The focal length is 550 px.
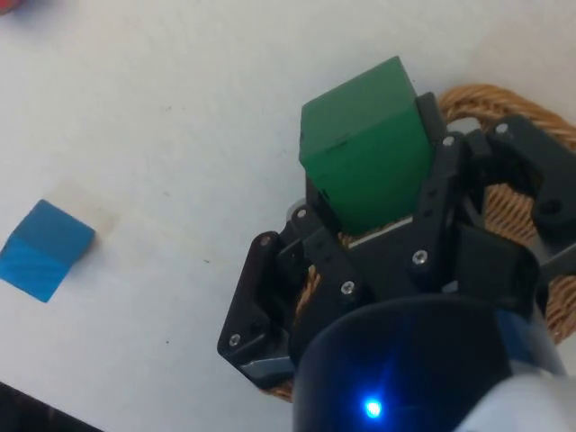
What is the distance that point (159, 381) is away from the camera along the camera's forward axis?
1.855 ft

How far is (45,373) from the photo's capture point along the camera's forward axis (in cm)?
57.5

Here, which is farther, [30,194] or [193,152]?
[30,194]

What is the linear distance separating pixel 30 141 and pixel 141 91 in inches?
4.04

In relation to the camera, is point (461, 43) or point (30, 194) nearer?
point (461, 43)

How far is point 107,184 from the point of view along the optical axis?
1.419ft

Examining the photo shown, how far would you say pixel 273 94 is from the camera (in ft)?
1.241

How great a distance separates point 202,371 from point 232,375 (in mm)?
30

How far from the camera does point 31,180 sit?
17.25 inches

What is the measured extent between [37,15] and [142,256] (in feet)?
0.657

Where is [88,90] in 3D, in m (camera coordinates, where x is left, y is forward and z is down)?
(0.142, 0.390, -0.096)

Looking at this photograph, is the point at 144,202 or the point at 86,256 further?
the point at 86,256

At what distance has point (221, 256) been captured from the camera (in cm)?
46.3

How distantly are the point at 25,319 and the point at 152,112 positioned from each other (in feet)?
0.884

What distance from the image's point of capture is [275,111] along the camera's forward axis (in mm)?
384

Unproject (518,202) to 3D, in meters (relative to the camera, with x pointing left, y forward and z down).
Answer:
(-0.161, 0.388, -0.017)

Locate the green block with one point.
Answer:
(364, 155)

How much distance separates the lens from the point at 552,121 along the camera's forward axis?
0.990ft
